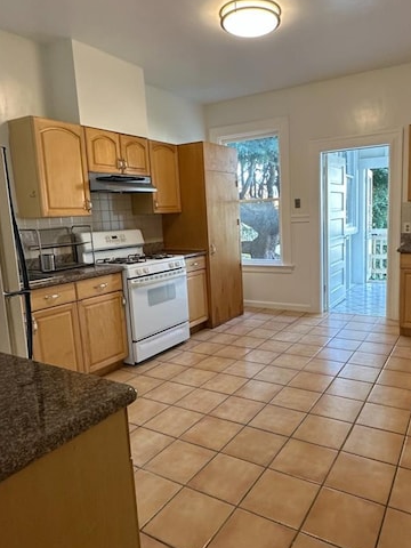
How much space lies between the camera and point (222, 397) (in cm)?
287

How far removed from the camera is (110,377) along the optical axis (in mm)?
3480

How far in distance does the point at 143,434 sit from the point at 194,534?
887 millimetres

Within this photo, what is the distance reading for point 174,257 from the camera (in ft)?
13.4

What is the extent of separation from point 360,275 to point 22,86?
17.0 ft

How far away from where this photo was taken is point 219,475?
203cm

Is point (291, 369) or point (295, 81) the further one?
point (295, 81)

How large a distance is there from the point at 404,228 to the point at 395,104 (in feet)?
4.40

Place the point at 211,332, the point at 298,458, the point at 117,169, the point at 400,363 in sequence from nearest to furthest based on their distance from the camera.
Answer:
the point at 298,458
the point at 400,363
the point at 117,169
the point at 211,332

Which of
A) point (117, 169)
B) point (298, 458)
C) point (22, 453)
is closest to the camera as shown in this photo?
point (22, 453)

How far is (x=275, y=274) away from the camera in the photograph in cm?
519

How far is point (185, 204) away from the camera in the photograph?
4.57 metres

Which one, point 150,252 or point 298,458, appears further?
point 150,252

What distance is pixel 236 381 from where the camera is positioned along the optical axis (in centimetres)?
311

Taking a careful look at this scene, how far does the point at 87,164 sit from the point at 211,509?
9.32ft

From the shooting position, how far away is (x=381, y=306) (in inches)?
197

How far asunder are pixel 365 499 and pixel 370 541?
0.23 metres

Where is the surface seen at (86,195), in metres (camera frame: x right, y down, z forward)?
(-0.99, -0.67, 3.57)

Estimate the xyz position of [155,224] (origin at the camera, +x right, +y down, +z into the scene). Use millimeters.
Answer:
(-543, -584, 4754)

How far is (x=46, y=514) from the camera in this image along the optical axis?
0.86 m

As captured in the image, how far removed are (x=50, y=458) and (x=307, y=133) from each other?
4.62m

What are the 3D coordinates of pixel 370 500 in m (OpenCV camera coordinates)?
(0.76, 1.03, 1.73)

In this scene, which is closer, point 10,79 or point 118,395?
point 118,395
